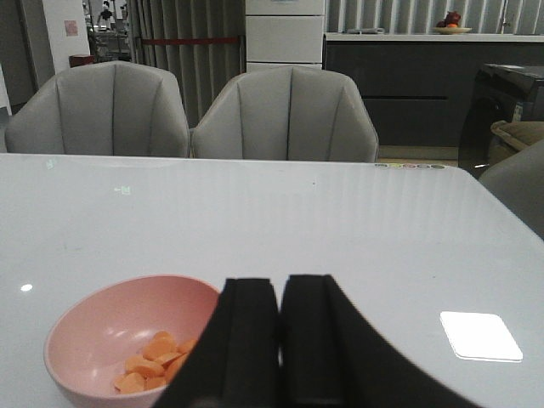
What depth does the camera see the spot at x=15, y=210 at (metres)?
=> 0.655 metres
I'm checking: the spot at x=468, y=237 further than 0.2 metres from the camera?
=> Yes
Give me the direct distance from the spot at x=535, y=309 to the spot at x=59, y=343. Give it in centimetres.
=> 44.7 centimetres
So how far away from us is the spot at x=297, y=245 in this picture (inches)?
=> 21.9 inches
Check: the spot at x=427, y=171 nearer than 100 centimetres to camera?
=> Yes
